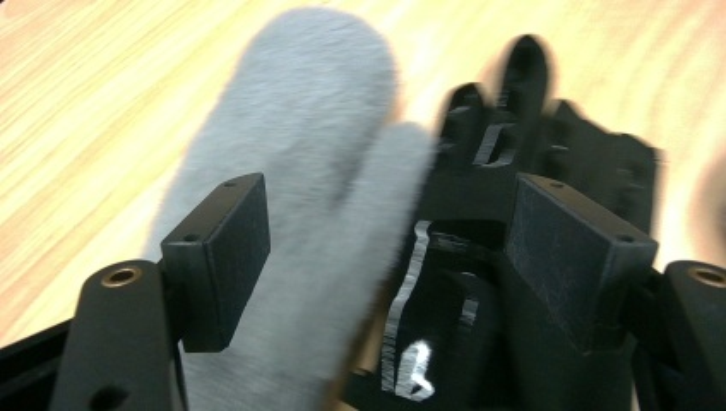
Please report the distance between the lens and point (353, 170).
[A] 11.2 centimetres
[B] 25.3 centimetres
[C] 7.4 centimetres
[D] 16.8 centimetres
[D] 16.8 centimetres
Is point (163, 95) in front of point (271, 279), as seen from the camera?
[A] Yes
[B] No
[B] No
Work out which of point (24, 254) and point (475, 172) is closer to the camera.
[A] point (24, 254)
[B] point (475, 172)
[B] point (475, 172)
